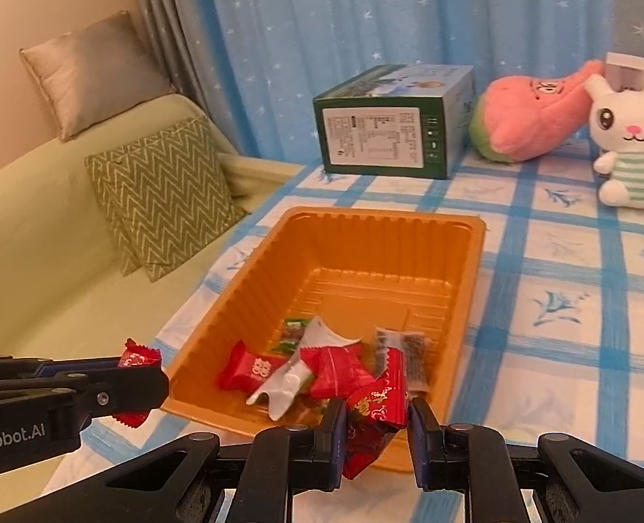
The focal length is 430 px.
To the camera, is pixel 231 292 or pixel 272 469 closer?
pixel 272 469

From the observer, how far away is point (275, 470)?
7.5 cm

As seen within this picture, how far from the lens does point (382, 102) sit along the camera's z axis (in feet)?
1.941

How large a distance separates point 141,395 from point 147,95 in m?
1.427

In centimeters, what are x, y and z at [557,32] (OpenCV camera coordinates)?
(44.9, -47.6, 69.5)

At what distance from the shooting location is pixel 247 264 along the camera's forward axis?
1.371 ft

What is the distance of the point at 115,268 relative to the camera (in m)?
1.297

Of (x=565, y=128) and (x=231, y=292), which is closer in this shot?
(x=231, y=292)

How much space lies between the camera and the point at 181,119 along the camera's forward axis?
1362mm

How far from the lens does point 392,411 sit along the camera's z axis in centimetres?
12.5

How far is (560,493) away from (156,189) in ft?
4.146

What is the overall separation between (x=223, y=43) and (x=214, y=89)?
0.165 meters

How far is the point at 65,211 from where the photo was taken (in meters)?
1.132

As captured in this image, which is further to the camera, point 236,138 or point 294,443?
point 236,138

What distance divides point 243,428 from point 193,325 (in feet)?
0.718

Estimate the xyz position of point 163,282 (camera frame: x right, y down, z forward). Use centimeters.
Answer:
(-45.7, 5.1, 119.2)

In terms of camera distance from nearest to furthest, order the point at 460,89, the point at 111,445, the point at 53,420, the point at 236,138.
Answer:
the point at 53,420 < the point at 111,445 < the point at 460,89 < the point at 236,138

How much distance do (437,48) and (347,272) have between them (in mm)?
659

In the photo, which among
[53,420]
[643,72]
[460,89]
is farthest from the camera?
[460,89]

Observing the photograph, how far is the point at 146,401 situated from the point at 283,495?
0.426ft

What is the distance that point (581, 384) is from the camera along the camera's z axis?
0.981ft

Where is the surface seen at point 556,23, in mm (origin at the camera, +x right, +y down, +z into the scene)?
(444, -492, 683)

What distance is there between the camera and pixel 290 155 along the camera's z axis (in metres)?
1.425
